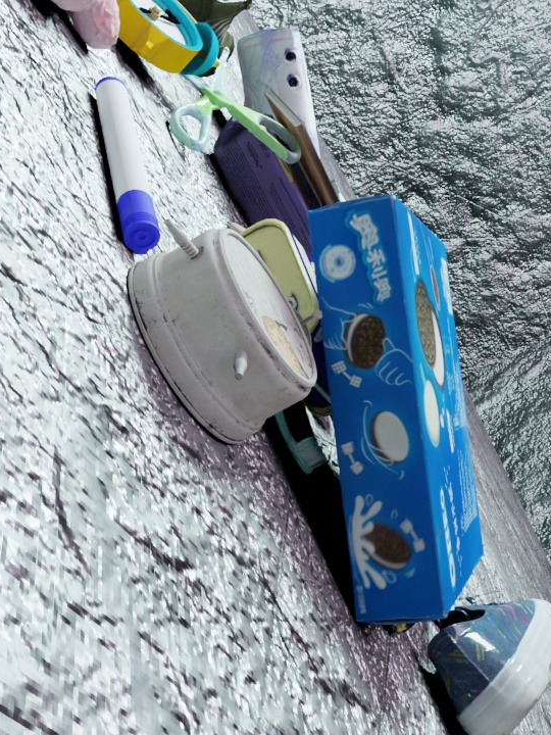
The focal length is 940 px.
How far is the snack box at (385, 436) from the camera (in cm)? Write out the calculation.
Endpoints: (372, 196), (423, 620)
Actual size ≈ 27.6 cm
Size in the image = √((423 − 372)² + (620 − 196)²) = 427 px
Depth = focal length × actual size ÷ size in the image = 940 × 27.6 ÷ 427 = 60.8 cm
